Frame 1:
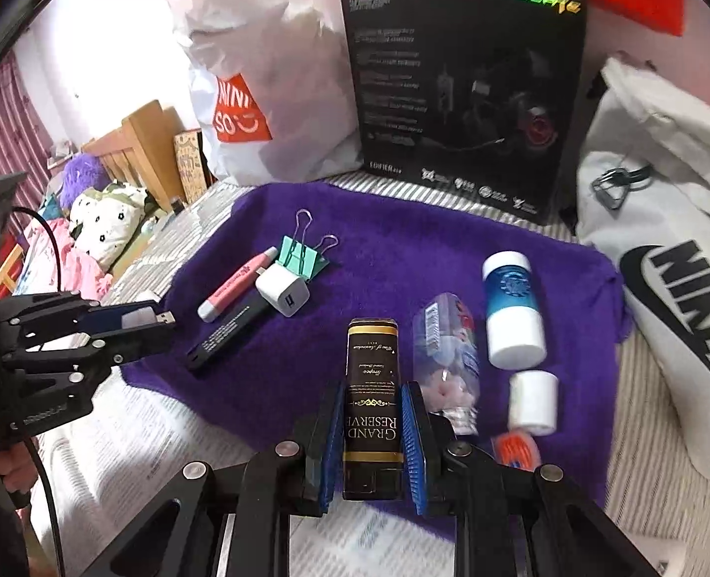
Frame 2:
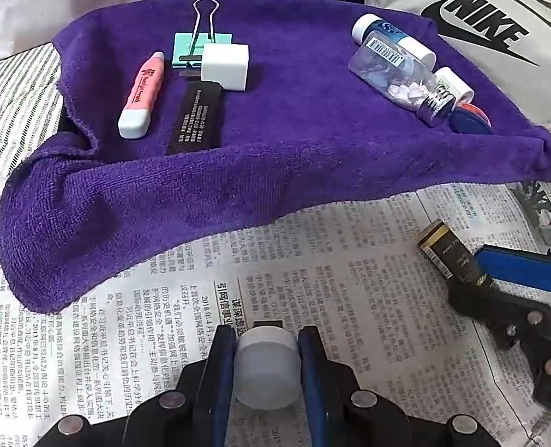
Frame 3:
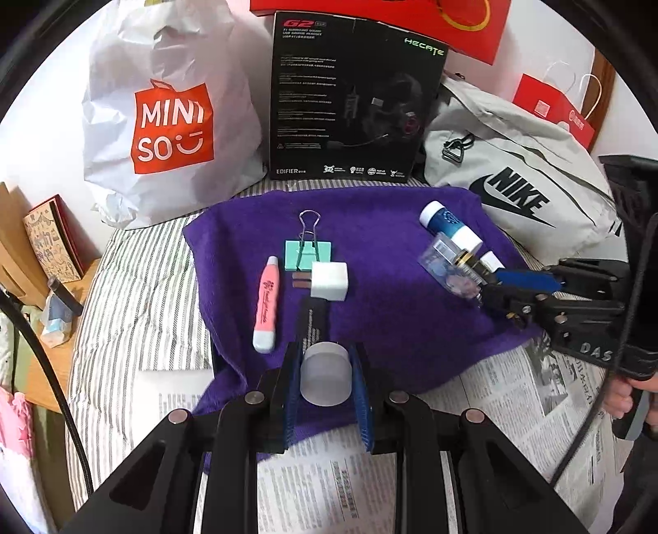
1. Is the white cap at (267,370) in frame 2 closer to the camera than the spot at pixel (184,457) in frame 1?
Yes
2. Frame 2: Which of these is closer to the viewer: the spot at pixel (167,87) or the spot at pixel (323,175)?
The spot at pixel (323,175)
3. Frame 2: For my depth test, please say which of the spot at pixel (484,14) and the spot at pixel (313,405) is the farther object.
The spot at pixel (484,14)
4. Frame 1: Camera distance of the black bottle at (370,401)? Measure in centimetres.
About 11.1 centimeters
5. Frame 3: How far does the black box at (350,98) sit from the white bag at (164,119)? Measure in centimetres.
About 20.8 centimeters
